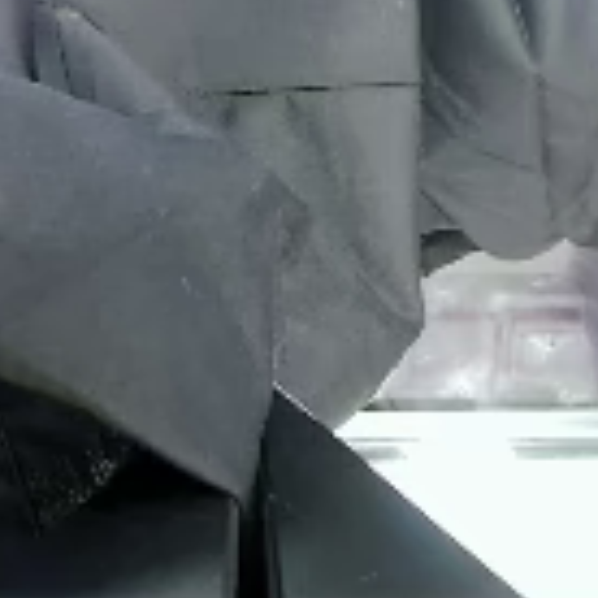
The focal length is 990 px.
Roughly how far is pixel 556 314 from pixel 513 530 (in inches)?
3.50

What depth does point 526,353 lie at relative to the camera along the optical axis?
0.392 meters

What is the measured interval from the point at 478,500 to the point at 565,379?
5.9 cm

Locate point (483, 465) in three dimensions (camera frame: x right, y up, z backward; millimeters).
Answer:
(73, -66, -400)

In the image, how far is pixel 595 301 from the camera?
0.386 metres

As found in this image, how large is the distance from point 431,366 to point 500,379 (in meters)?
0.028

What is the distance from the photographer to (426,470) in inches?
15.64

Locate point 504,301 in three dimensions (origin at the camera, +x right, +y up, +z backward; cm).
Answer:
(7.8, -0.1, -38.4)

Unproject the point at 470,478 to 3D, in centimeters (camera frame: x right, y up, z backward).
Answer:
(6.8, -7.2, -40.0)

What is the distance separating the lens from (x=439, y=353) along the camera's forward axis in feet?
1.279

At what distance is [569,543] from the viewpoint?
1.332 ft

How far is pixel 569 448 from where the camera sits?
0.403 meters

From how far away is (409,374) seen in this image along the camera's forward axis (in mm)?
392

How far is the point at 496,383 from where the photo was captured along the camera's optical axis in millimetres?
395

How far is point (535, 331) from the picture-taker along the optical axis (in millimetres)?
389
